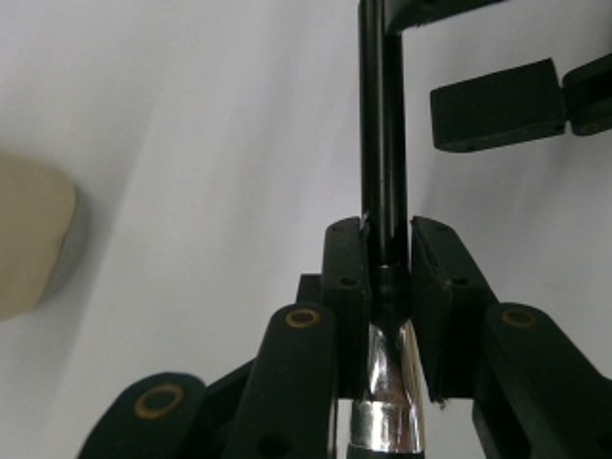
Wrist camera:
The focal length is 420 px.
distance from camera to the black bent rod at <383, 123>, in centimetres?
Roughly 8.8 cm.

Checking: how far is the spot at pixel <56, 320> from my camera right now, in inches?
The depth is 8.8 in.

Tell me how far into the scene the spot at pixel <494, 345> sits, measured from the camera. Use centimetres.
About 6.4 cm from the camera.

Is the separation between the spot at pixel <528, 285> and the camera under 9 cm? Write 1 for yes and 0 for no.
0

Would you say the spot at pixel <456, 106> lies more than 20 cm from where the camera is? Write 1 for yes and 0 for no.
0

